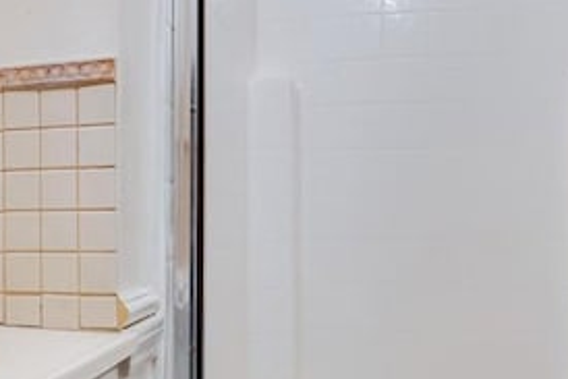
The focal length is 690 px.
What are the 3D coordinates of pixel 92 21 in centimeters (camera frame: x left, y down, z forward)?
(25, -22, 86)

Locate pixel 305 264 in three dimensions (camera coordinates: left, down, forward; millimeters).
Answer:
(-46, 182, 1768)

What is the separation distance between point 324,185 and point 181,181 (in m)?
0.78

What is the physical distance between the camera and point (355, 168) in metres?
1.75

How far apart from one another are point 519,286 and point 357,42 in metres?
0.69

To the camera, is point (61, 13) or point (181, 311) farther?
point (181, 311)

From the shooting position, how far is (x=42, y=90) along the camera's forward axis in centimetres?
87

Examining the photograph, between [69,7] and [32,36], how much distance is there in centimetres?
7

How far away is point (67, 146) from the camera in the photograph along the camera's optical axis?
86 cm

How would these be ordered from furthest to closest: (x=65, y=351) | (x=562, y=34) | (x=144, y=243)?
(x=562, y=34) > (x=144, y=243) > (x=65, y=351)

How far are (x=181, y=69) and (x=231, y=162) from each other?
526mm

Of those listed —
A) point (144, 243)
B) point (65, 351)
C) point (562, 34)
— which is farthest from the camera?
point (562, 34)

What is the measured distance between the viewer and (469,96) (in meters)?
1.73

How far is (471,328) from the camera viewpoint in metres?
1.74

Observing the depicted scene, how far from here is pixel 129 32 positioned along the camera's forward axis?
0.88 meters

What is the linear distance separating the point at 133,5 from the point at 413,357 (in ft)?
3.89

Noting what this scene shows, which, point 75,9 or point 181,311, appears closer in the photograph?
point 75,9

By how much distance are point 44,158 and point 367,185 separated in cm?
102

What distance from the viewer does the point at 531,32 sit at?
5.61ft

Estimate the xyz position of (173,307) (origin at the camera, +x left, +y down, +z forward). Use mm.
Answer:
(165, 171, 1011)

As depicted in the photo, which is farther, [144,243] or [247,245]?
[247,245]

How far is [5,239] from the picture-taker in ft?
2.87

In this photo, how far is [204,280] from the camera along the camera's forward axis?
1221 mm
